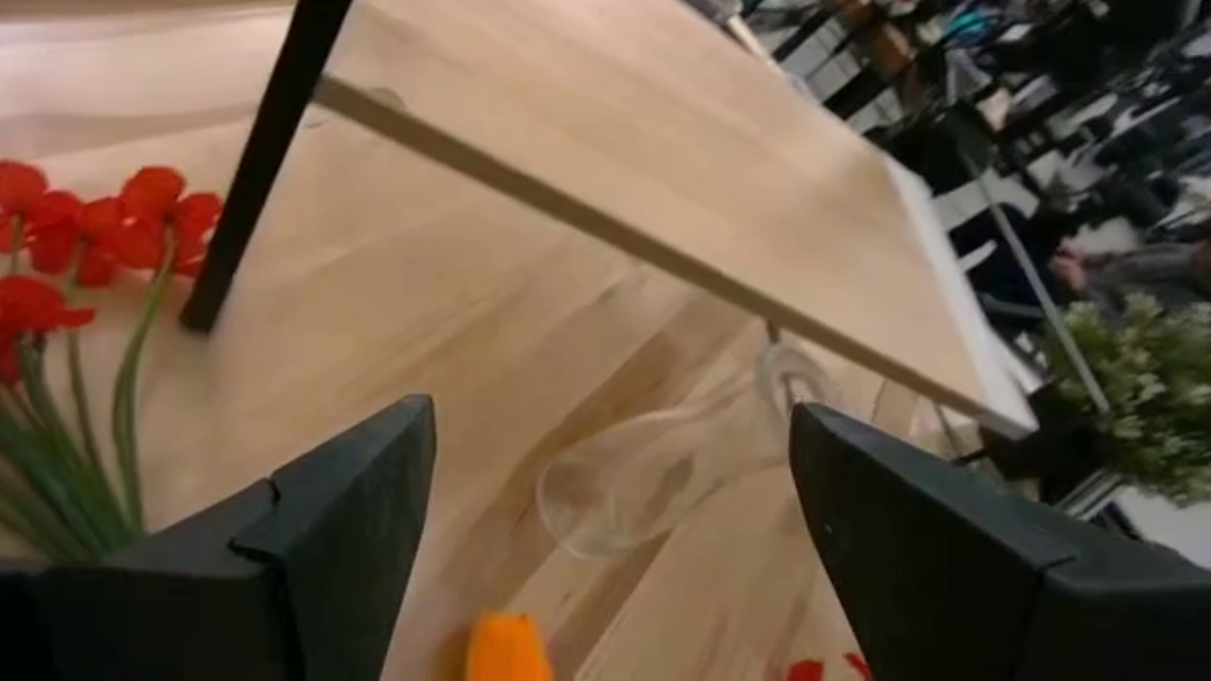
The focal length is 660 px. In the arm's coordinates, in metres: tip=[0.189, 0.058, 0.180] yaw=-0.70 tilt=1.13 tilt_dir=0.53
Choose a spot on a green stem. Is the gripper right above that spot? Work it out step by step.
Green stem: at (125, 382)
Where the gripper would land: (282, 651)
Offset right in the image ≈ -0.082 m
Offset up in the image ≈ 0.082 m
Image right, in the arm's axes = (cos(yaw), sin(yaw)) = (cos(-0.70), sin(-0.70)) = (0.765, -0.644)
Image up, in the arm's axes = (-sin(yaw), cos(yaw)) = (0.644, 0.765)
Move = offset right × image right + offset up × image up = -0.082 × (0.765, -0.644) + 0.082 × (0.644, 0.765) = (-0.010, 0.116) m
Goal = tip + move = (0.189, 0.058) + (-0.010, 0.116) = (0.179, 0.174) m
Distance to move = √((-0.010)² + 0.116²) = 0.116 m
Lined up (within 0.02 m)? 0.116 ≥ 0.02, so no
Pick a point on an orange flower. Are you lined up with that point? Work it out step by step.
Orange flower: at (9, 190)
Where the gripper would land: (282, 651)
Offset right in the image ≈ -0.141 m
Offset up in the image ≈ 0.131 m
Image right, in the arm's axes = (cos(yaw), sin(yaw)) = (cos(-0.70), sin(-0.70)) = (0.765, -0.644)
Image up, in the arm's axes = (-sin(yaw), cos(yaw)) = (0.644, 0.765)
Move = offset right × image right + offset up × image up = -0.141 × (0.765, -0.644) + 0.131 × (0.644, 0.765) = (-0.024, 0.191) m
Goal = tip + move = (0.189, 0.058) + (-0.024, 0.191) = (0.165, 0.249) m
Distance to move = √((-0.024)² + 0.191²) = 0.193 m
Lined up (within 0.02 m)? 0.193 ≥ 0.02, so no
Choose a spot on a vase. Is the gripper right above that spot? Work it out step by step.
Vase: at (624, 486)
Where the gripper would land: (282, 651)
Offset right in the image ≈ 0.160 m
Offset up in the image ≈ 0.103 m
Image right, in the arm's axes = (cos(yaw), sin(yaw)) = (cos(-0.70), sin(-0.70)) = (0.765, -0.644)
Image up, in the arm's axes = (-sin(yaw), cos(yaw)) = (0.644, 0.765)
Move = offset right × image right + offset up × image up = 0.160 × (0.765, -0.644) + 0.103 × (0.644, 0.765) = (0.189, -0.024) m
Goal = tip + move = (0.189, 0.058) + (0.189, -0.024) = (0.378, 0.034) m
Distance to move = √(0.189² + (-0.024)²) = 0.191 m
Lined up (within 0.02 m)? 0.191 ≥ 0.02, so no
